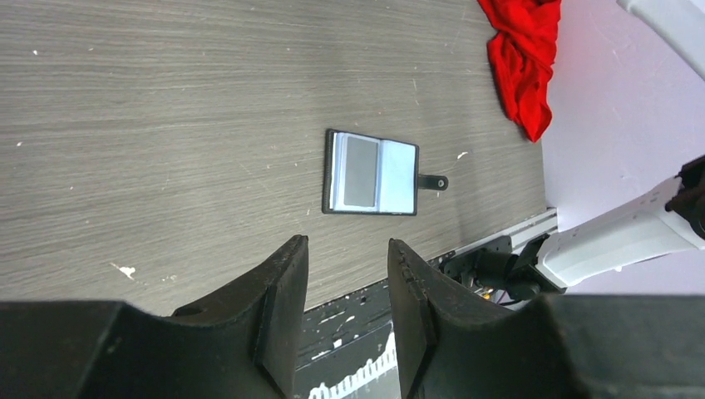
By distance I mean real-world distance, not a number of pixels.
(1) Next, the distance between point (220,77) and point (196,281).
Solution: Best guess: 20.6 centimeters.
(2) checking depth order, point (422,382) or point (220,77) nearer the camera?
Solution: Point (422,382) sits closer.
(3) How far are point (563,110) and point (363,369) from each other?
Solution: The distance is about 64.5 centimeters.
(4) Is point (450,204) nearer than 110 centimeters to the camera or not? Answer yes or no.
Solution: Yes.
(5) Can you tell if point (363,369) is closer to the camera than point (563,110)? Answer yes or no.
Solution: Yes.
